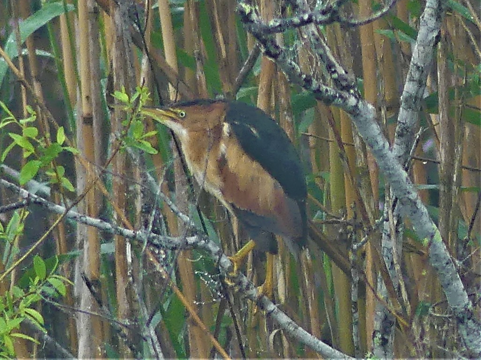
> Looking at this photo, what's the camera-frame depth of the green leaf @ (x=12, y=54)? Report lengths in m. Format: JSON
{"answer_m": 1.109}
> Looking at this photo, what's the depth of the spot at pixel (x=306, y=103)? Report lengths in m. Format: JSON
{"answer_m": 1.080}
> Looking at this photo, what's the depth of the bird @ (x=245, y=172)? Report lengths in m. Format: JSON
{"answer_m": 1.056}
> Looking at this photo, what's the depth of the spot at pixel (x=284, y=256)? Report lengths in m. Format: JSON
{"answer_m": 1.079}
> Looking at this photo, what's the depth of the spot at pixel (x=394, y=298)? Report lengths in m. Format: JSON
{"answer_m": 0.986}
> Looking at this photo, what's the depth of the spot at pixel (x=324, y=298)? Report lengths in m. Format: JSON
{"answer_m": 1.094}
